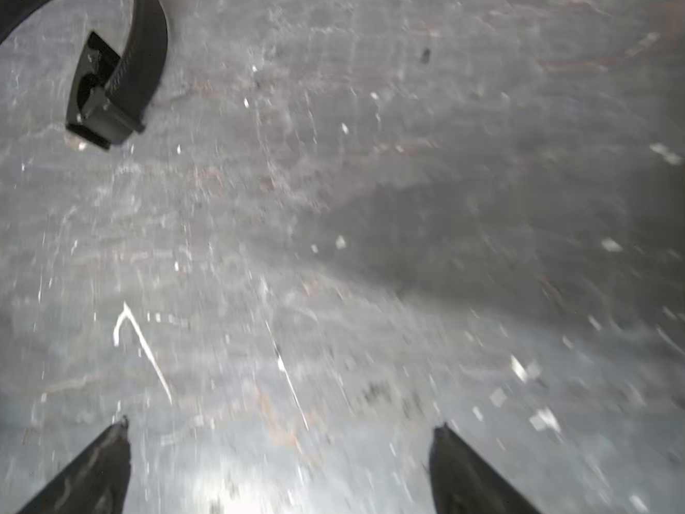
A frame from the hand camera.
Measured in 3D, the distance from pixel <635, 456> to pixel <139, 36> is 352 millimeters.
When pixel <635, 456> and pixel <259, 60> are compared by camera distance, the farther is pixel <259, 60>.
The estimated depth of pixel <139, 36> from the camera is 208 millimeters.
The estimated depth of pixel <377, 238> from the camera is 214 millimeters.
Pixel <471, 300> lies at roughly 206 millimeters from the camera.
